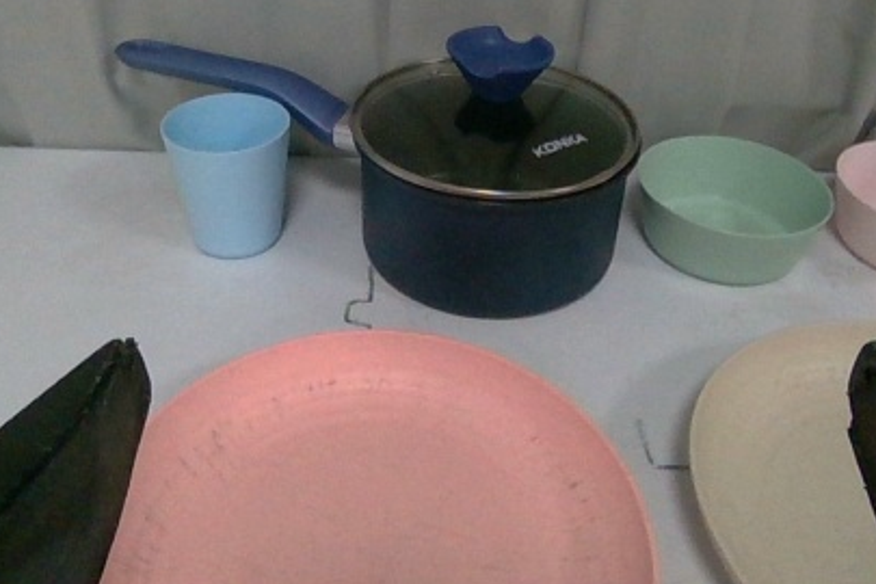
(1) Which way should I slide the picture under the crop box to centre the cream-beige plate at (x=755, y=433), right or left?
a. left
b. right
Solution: a
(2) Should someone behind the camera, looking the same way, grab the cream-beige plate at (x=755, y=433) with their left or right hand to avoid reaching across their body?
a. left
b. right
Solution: b
